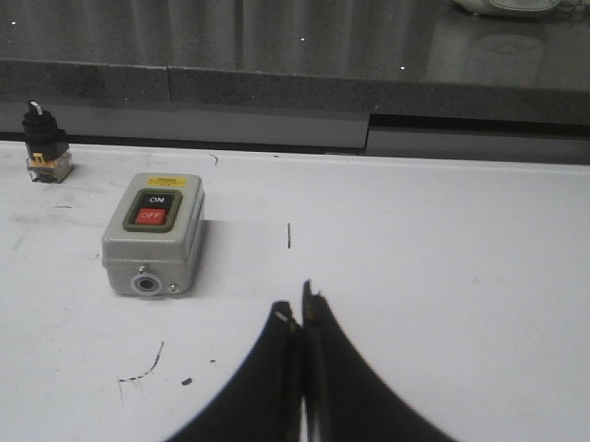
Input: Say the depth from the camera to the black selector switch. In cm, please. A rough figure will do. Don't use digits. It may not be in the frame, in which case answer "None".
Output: forty-three centimetres
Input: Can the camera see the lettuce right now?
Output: nope
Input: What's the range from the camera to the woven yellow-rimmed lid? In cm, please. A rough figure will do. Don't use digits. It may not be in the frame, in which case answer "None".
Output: None
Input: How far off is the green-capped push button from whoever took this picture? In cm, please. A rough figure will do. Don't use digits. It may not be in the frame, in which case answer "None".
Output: None
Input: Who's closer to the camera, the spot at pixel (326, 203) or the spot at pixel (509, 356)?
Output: the spot at pixel (509, 356)
